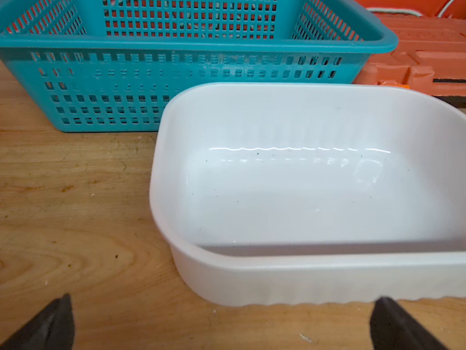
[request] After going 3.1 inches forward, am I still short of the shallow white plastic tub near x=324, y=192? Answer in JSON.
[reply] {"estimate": true}
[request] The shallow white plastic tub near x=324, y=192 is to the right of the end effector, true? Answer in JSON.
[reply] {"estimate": true}
